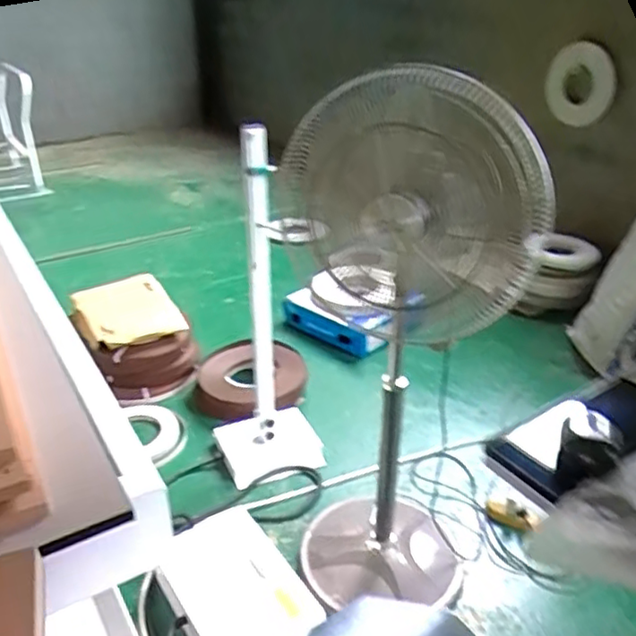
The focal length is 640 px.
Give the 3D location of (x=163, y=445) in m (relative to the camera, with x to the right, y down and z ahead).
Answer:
(-0.493, 0.407, 2.026)

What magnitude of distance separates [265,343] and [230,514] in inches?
21.92

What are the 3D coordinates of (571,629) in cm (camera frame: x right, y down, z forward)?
(63.4, 77.8, 158.7)

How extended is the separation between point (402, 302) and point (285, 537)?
833 mm

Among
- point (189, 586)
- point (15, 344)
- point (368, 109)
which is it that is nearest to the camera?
point (15, 344)

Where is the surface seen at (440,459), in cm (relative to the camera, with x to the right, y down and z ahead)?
(39.6, 45.7, 206.0)

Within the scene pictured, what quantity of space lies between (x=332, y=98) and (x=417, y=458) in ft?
4.181

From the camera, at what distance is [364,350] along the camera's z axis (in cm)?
266.0

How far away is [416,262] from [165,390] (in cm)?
133.3

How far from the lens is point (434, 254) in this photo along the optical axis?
1.212 meters

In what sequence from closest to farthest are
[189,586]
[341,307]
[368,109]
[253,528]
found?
[368,109], [189,586], [253,528], [341,307]

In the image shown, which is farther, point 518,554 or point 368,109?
point 518,554

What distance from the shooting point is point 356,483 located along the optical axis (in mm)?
1954

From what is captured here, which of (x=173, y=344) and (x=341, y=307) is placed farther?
(x=341, y=307)

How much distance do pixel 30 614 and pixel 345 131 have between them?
101.2cm

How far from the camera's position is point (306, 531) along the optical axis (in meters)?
1.734

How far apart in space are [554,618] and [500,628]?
160 millimetres

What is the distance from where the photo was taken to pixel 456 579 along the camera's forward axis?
5.413ft

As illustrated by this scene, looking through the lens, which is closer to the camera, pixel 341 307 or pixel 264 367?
pixel 264 367

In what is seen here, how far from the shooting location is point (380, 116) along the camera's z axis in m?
1.205

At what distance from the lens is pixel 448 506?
6.261 ft

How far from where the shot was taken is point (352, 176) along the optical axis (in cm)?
127.9

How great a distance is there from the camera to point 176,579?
150.6 centimetres
